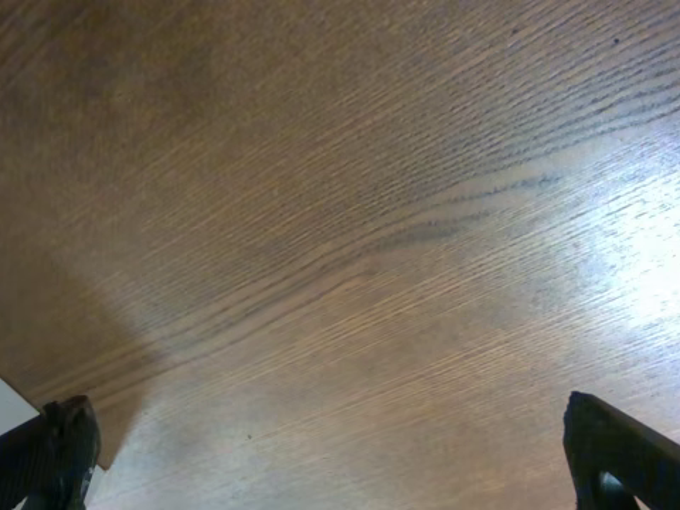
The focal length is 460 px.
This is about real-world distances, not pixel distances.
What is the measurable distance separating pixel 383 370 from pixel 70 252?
7.34 inches

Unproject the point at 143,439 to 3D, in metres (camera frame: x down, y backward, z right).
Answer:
(0.125, -0.305, -0.133)

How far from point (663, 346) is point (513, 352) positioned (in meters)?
0.08

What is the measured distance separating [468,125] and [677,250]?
12.3 centimetres

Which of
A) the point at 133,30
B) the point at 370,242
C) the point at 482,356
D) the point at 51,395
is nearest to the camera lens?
the point at 133,30

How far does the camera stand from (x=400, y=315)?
0.25 meters

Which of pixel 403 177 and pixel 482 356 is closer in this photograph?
pixel 403 177

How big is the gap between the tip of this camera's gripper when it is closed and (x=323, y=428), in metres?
0.21

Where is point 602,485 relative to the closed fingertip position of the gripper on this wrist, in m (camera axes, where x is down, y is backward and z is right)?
(0.007, 0.010, 0.052)

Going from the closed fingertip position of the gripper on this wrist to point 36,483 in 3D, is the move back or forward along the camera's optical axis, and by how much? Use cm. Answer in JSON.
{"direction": "back", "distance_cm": 2.1}

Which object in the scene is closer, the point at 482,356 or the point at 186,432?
the point at 482,356

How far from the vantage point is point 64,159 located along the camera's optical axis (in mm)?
218

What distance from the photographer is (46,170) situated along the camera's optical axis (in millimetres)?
221

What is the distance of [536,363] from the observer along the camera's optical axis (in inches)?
10.35

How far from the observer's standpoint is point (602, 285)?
23.9cm

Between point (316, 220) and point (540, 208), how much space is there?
0.11m

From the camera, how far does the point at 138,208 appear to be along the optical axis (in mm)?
229

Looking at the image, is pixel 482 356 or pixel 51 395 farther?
pixel 51 395

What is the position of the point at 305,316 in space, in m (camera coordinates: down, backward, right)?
(0.034, -0.254, -0.019)

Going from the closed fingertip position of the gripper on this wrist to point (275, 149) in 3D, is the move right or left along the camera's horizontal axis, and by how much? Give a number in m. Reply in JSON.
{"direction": "left", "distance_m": 0.026}

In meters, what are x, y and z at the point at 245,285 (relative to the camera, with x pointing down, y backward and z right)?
(0.016, -0.247, -0.051)

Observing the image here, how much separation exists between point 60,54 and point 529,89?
206mm

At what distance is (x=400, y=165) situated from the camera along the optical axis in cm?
21.5

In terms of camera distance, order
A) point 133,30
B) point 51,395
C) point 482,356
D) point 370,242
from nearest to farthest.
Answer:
1. point 133,30
2. point 370,242
3. point 482,356
4. point 51,395

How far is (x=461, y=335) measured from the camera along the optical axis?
0.839 feet

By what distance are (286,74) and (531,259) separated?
0.487ft

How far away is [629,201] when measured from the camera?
219 mm
